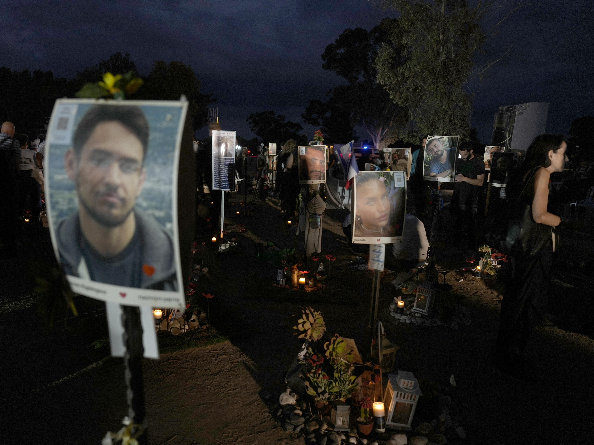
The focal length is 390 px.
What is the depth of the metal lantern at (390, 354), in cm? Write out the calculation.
Endpoints: (385, 336), (383, 372)
Physical size ≈ 33.0 cm
Size in pixels = √((385 − 383)² + (372 − 336)²) = 36 px
Distance = focal length × physical size / size in pixels = 390 × 33.0 / 36 = 357.5 cm
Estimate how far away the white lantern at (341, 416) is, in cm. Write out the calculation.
Endpoints: (340, 401), (340, 430)
Physical size ≈ 22.8 cm
Size in pixels = 430 − 401 = 29 px
Distance = focal length × physical size / size in pixels = 390 × 22.8 / 29 = 306.6 cm
